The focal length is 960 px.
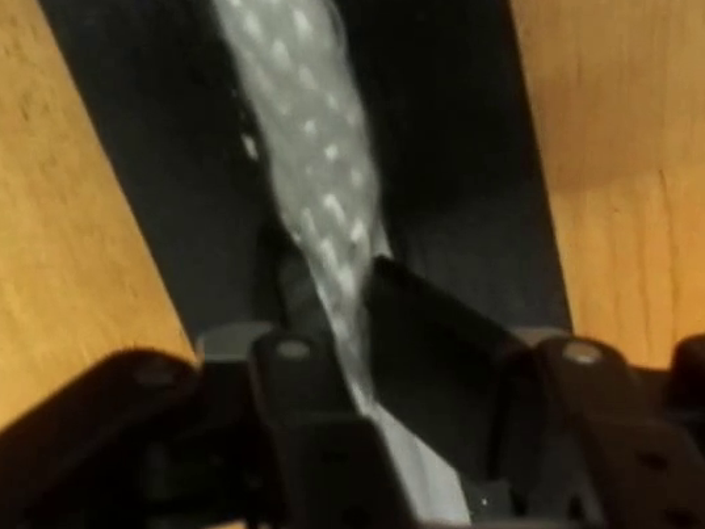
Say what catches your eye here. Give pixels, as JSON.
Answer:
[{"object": "rope", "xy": [288, 34]}]

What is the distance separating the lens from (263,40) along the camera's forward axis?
0.469ft

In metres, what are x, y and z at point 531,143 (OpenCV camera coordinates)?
(0.028, -0.020, 0.162)

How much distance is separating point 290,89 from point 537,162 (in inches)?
1.70

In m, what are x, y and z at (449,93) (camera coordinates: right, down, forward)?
(0.015, -0.027, 0.154)

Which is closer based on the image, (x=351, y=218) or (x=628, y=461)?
(x=628, y=461)

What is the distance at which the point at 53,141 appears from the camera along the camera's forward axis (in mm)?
215

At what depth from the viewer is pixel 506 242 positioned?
17.2cm

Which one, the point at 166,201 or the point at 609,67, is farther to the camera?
the point at 609,67

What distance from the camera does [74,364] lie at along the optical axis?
0.253m

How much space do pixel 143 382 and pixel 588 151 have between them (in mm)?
145

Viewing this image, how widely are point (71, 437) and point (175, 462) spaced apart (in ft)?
0.054

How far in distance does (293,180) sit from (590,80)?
0.303ft

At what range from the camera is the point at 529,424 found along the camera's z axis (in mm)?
110

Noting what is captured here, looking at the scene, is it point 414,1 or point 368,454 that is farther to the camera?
point 414,1

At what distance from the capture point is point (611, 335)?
0.263 meters

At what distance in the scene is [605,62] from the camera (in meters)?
0.219

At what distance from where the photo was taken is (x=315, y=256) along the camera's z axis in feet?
0.536
